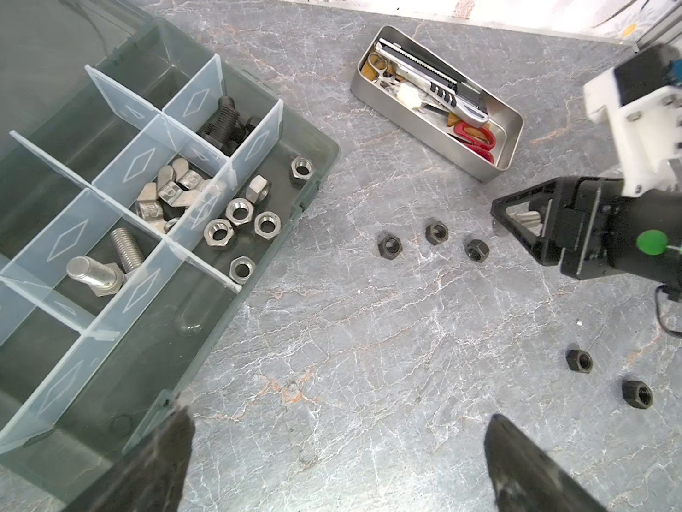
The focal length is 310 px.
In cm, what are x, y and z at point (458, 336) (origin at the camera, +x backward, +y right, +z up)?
(-31.6, 11.9, -7.6)

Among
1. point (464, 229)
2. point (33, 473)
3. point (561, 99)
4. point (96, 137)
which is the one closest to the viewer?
point (33, 473)

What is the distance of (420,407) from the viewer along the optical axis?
0.29m

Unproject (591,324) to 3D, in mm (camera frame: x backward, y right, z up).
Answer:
(-359, 288, -73)

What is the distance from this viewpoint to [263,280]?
0.28 metres

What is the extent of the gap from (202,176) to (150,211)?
5.6 cm

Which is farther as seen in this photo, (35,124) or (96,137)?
(96,137)

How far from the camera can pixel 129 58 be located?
262 millimetres

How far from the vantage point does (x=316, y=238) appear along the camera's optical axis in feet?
1.00

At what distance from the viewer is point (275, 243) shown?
0.805 feet

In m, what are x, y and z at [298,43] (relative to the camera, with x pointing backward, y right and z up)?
(-0.355, -0.049, 0.232)

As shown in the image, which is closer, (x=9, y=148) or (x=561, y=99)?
(x=9, y=148)

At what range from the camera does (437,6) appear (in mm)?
441

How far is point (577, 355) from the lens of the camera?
33.2 cm

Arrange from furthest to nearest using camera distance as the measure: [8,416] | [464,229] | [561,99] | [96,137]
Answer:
[561,99]
[464,229]
[96,137]
[8,416]

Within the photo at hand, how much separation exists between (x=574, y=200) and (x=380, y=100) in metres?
0.21

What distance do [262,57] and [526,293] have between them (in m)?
0.38

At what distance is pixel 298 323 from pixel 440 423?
158 mm

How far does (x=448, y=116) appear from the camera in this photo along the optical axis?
382 mm

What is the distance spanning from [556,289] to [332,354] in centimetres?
27.1

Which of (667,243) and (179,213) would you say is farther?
(179,213)

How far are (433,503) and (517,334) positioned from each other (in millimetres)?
174

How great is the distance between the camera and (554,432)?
0.32m
